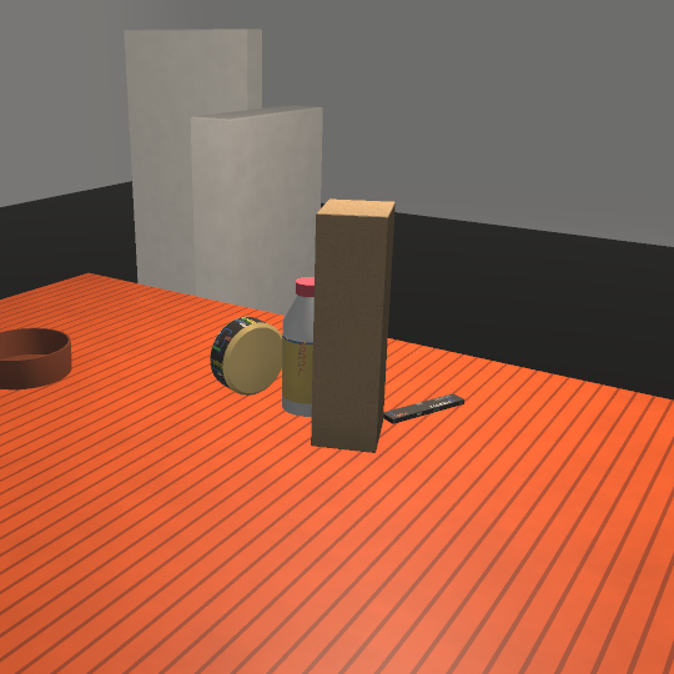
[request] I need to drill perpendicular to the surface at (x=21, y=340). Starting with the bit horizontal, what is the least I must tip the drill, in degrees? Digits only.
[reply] 2
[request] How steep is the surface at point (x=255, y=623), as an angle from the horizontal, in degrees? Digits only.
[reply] 0
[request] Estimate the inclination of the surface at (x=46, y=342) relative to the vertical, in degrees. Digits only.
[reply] 2
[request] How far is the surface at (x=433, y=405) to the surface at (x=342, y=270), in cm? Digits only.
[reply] 22.8
